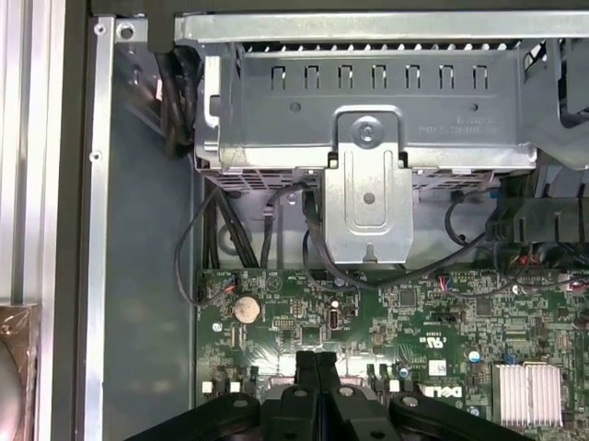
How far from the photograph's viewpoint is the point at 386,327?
0.28 meters

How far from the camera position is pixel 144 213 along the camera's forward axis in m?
0.19

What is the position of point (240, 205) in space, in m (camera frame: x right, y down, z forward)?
(-0.043, -0.016, 0.303)

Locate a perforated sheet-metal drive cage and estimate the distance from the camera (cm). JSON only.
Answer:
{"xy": [368, 102], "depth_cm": 20.4}

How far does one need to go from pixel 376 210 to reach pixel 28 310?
0.29 m

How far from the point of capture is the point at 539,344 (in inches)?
10.75

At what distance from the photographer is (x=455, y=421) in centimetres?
9.8

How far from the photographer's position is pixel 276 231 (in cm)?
29.9

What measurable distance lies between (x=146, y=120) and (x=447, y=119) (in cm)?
16.5

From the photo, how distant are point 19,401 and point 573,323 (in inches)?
17.43

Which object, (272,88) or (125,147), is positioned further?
(272,88)

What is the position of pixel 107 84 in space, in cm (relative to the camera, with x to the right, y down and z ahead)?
(-7.1, -5.4, 13.9)

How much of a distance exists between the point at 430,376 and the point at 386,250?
0.14 m

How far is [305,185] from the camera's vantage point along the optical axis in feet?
0.78

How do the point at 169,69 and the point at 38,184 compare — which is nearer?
the point at 169,69

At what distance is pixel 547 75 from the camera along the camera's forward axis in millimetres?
178

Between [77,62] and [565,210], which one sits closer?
[77,62]

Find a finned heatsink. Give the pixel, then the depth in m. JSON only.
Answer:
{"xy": [526, 394], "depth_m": 0.265}

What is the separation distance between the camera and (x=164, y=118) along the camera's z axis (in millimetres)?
195
